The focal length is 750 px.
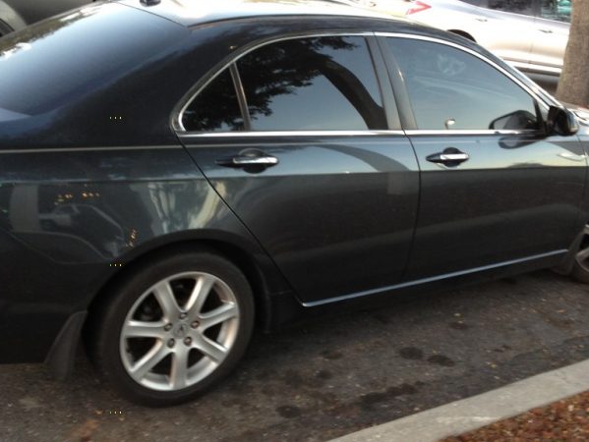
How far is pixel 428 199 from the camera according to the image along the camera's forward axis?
3638mm

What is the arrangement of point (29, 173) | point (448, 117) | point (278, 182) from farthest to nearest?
point (448, 117)
point (278, 182)
point (29, 173)

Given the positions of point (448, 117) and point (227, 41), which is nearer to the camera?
point (227, 41)

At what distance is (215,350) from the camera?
127 inches

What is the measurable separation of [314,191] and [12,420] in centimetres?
156

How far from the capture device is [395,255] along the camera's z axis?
11.9ft

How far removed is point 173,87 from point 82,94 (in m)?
0.36

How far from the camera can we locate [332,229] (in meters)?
3.38

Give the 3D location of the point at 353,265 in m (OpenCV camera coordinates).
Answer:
(0.28, 0.21, 3.52)

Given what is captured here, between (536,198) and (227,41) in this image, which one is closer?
(227,41)

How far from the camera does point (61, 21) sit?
147 inches

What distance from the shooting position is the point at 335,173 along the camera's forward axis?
3.33 meters

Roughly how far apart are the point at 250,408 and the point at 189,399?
0.26m

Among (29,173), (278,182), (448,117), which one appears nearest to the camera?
(29,173)

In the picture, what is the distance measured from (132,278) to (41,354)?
44 cm

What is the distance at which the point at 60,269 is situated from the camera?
108 inches

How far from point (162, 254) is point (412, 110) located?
146 cm

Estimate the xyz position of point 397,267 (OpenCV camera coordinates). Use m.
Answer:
(0.50, 0.23, 3.68)

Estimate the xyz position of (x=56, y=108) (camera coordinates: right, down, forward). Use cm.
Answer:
(-90, -43, 287)

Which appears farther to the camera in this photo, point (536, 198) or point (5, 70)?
point (536, 198)

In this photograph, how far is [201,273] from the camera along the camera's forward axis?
120 inches

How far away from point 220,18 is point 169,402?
5.53 ft

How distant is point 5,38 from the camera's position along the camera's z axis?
378 cm
